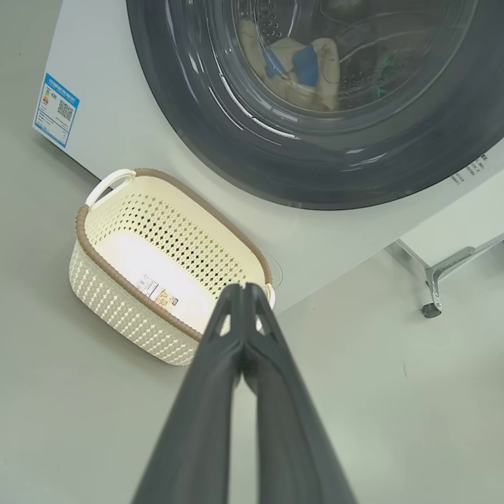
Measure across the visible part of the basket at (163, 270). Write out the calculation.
Physical size ≈ 24.1 cm
Edge pixels: (116, 329), (214, 209)
Size in pixels = sqrt((214 - 116)^2 + (329 - 209)^2) = 155 px
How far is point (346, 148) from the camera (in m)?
0.436
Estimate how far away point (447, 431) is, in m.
0.869
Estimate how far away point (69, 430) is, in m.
0.398
